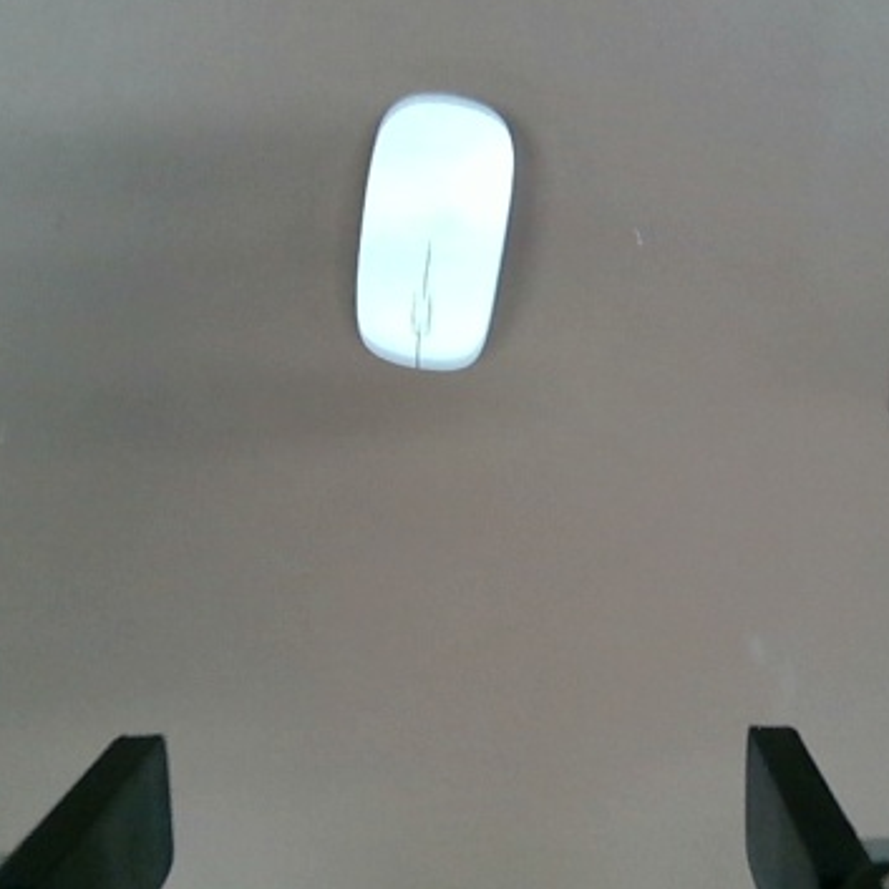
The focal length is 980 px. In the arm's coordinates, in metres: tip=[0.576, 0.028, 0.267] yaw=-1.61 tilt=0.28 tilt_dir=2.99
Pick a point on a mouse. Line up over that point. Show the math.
Mouse: pixel (441, 177)
Spot straight below the gripper: (518, 288)
Gap right in the picture ~ -0.031 m
Gap up in the picture ~ 0.050 m
Picture right, in the arm's axes = (cos(yaw), sin(yaw)) = (cos(-1.61), sin(-1.61)) = (-0.039, -0.999)
Picture up, in the arm's axes = (-sin(yaw), cos(yaw)) = (0.999, -0.039)
Move = gap right * picture right + gap up * picture up = -0.031 * (-0.039, -0.999) + 0.050 * (0.999, -0.039) = (0.051, 0.029) m
Goal = tip + move = (0.576, 0.028) + (0.051, 0.029) = (0.627, 0.057) m
Distance to move = sqrt(0.051**2 + 0.029**2) = 0.059 m
Lined up to begin with (within 0.02 m)? 0.059 >= 0.02, so no
